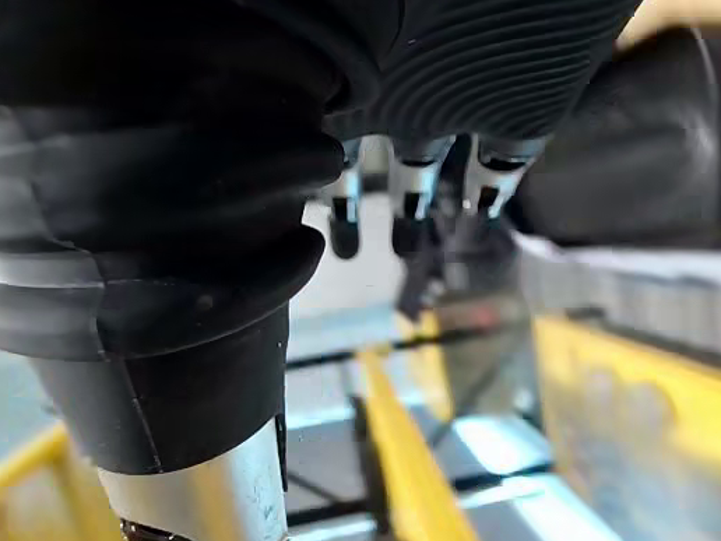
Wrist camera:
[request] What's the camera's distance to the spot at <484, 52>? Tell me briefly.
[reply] I'd say 7.8 centimetres.
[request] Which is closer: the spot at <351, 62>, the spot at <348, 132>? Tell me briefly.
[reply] The spot at <351, 62> is nearer.
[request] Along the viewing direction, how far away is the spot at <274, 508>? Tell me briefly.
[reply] It's 9.8 centimetres away.
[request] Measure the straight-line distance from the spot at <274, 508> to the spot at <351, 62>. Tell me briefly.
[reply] About 9.7 centimetres, straight-line.
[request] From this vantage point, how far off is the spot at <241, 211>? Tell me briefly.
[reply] Somewhere near 6.1 centimetres.
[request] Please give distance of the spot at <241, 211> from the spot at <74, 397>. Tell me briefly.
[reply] They're about 4.4 centimetres apart.
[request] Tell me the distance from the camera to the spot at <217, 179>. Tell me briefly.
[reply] Roughly 5.6 centimetres from the viewpoint.
